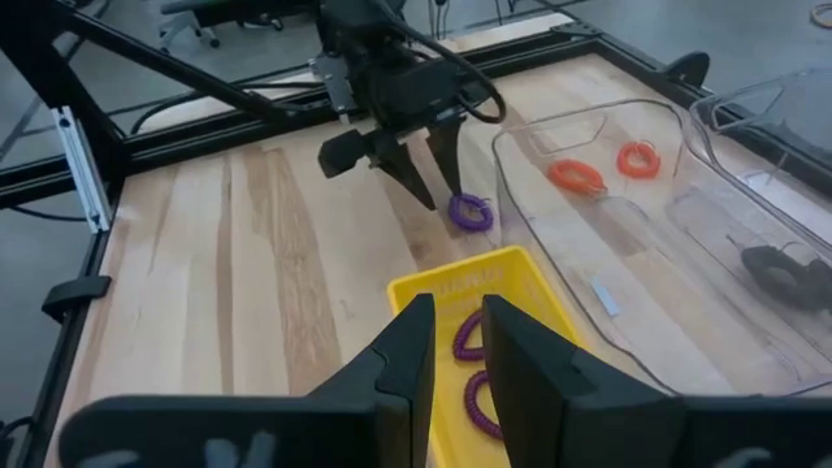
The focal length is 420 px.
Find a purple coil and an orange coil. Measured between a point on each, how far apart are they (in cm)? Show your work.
Purple coil: at (463, 200), depth ≈ 45.8 cm
Orange coil: at (640, 148), depth ≈ 48.6 cm
Gap across the image ≈ 21.7 cm
Depth gap = 48.6 - 45.8 = 2.8 cm
Straight-line distance = √(gap across the image² + depth gap²) = √(21.7² + 2.8²) = 21.9 cm
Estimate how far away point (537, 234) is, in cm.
41.6
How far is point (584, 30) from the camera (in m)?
0.679
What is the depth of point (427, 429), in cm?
8.4
